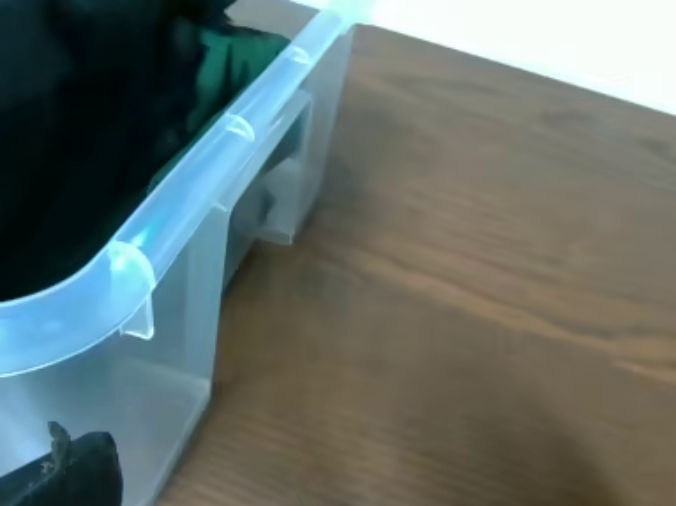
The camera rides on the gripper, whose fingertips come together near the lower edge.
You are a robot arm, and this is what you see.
claw tip to the dark garment at (22, 64) distance: 14 centimeters
